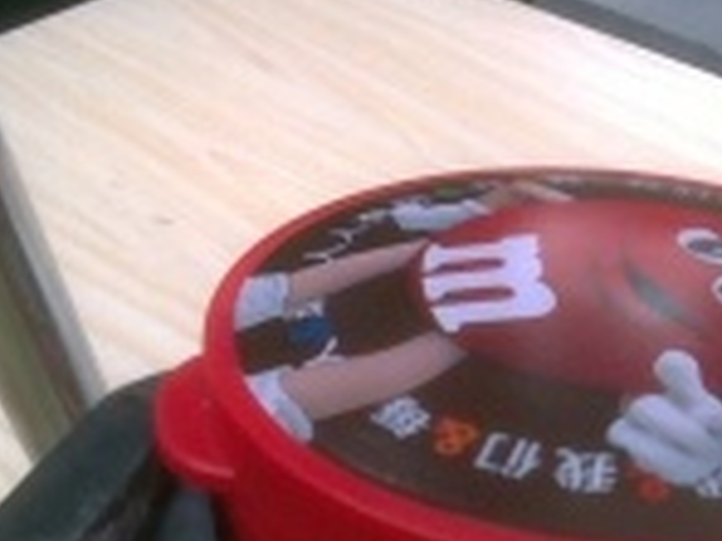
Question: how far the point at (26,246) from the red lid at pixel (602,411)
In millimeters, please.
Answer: 71

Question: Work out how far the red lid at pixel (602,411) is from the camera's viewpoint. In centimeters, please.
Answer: 6.9

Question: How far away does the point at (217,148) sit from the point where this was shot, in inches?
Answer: 16.3

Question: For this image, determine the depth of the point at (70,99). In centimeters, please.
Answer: 45.8

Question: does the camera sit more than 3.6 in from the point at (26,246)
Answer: Yes.

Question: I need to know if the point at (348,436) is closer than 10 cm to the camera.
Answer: Yes.

